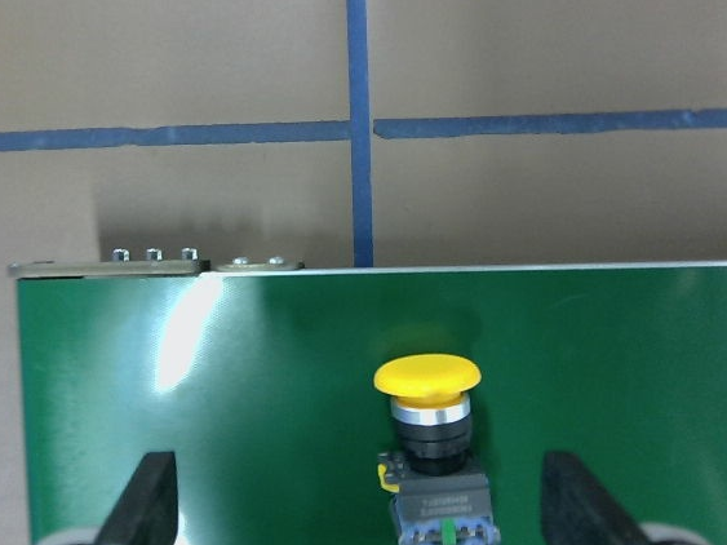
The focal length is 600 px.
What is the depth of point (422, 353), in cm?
24.3
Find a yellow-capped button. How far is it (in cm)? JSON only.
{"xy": [425, 381], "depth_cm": 23.4}
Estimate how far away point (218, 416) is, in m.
0.25
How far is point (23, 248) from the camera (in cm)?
31.6
